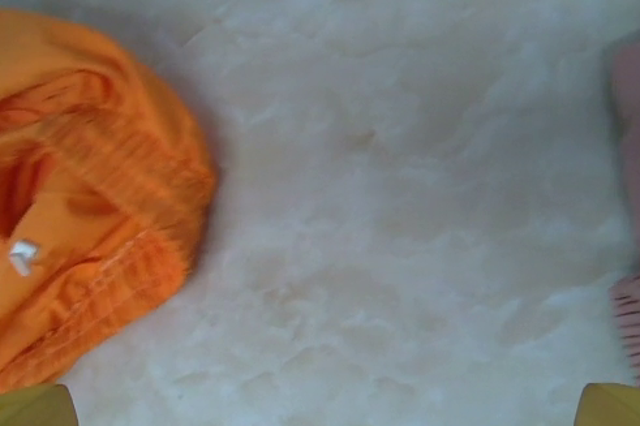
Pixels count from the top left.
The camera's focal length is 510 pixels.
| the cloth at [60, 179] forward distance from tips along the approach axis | 184 millimeters. |
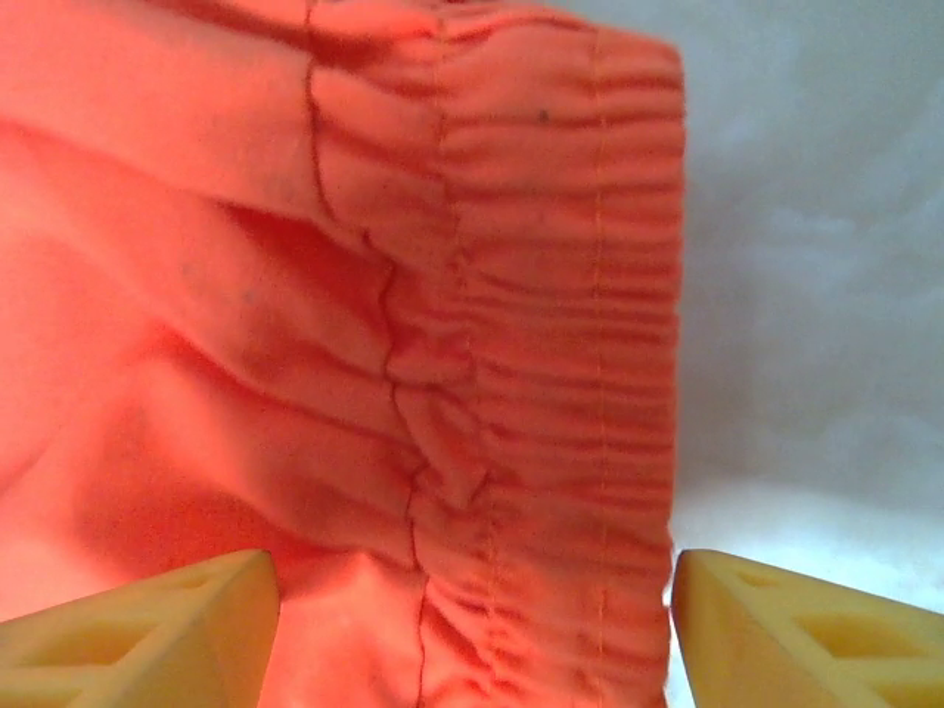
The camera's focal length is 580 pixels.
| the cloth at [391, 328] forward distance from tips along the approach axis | 19 millimeters. |
